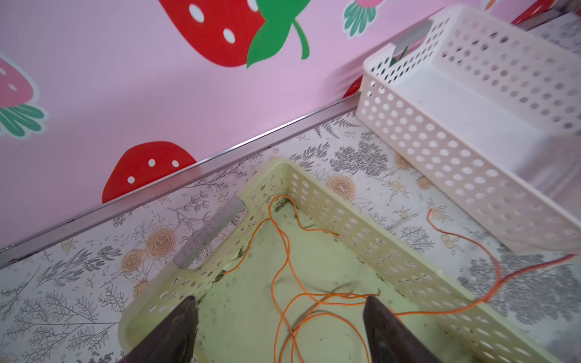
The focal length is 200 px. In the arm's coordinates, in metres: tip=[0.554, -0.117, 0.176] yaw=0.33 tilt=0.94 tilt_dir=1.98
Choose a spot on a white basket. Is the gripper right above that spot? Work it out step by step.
White basket: pixel (440, 150)
Spot straight below the gripper: (293, 303)
Error right in the picture ≈ 0.181 m
Error up in the picture ≈ 0.148 m
Picture right, in the arm's axes = (cos(yaw), sin(yaw)) = (cos(0.33), sin(0.33)) = (0.946, 0.324)
Picture up, in the arm's axes = (-sin(yaw), cos(yaw)) = (-0.324, 0.946)
Move = error right × picture right + error up × picture up = 0.181 × (0.946, 0.324) + 0.148 × (-0.324, 0.946) = (0.123, 0.199) m
Goal = tip + move = (0.554, -0.117) + (0.123, 0.199) = (0.677, 0.082) m
Length of the move = √(0.123² + 0.199²) = 0.234 m
Lined up (within 0.02 m)? 0.234 ≥ 0.02, so no
